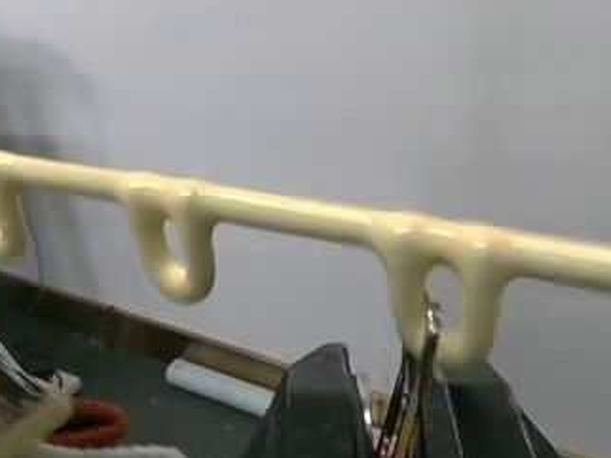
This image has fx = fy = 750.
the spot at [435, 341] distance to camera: 9 centimetres
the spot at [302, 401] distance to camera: 8 centimetres
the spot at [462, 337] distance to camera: 8 centimetres
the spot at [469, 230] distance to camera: 8 centimetres
